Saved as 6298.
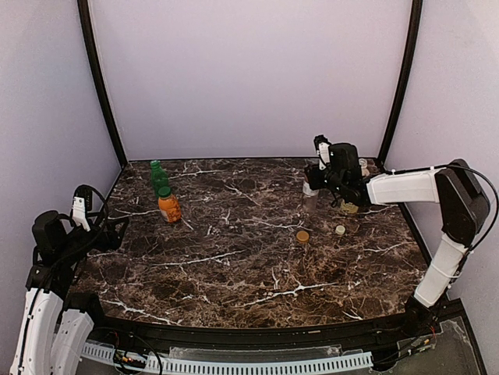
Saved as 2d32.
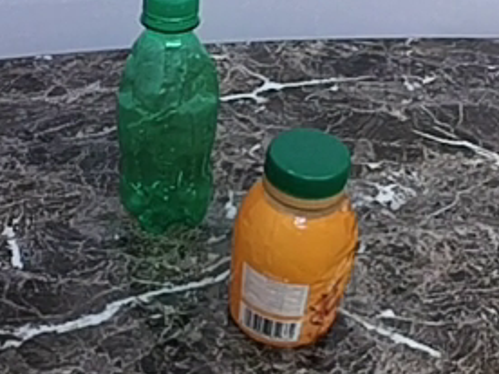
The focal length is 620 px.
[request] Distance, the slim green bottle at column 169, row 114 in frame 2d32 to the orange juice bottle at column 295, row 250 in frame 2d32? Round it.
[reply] 10 cm
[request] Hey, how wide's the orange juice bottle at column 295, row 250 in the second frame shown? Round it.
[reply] 6 cm
